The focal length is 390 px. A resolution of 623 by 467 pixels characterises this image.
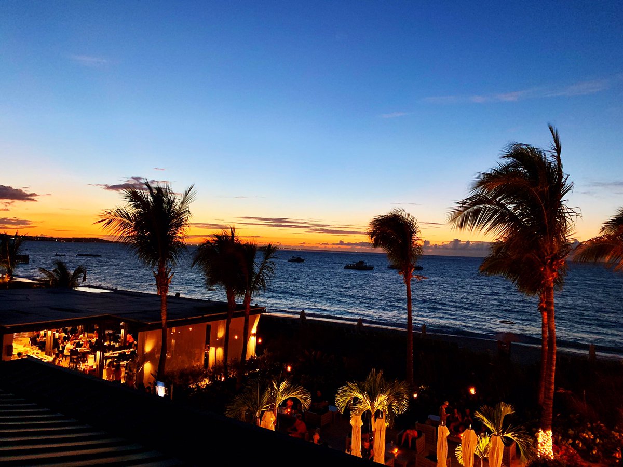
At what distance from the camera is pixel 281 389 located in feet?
26.8

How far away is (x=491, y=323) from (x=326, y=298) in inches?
975

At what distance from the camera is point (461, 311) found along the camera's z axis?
49.1 metres

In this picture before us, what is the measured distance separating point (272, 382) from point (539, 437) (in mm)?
5715

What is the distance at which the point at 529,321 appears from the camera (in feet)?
143

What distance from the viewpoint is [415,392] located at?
1172cm

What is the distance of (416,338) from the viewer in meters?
17.5

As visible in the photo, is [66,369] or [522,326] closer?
[66,369]

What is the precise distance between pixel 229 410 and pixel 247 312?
227 inches

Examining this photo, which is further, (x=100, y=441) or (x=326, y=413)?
(x=326, y=413)

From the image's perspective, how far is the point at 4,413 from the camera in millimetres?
4617

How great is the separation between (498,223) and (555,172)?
5.16 feet

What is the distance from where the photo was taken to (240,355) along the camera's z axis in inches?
598

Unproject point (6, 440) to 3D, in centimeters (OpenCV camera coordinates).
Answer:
(-291, 198, 372)

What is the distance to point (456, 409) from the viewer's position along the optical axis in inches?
409

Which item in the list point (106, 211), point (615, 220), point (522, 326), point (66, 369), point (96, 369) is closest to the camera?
point (66, 369)

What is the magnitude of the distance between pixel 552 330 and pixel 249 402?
6505 millimetres

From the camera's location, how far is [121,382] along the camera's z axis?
12586 millimetres

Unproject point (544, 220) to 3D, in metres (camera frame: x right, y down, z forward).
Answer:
(4.94, -0.28, 8.24)

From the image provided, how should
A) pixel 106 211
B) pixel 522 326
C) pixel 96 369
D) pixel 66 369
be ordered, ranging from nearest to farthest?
pixel 66 369 < pixel 106 211 < pixel 96 369 < pixel 522 326

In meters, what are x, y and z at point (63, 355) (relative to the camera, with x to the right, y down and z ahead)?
(-9.22, 4.55, 14.50)

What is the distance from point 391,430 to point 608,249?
720cm

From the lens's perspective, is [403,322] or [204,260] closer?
[204,260]
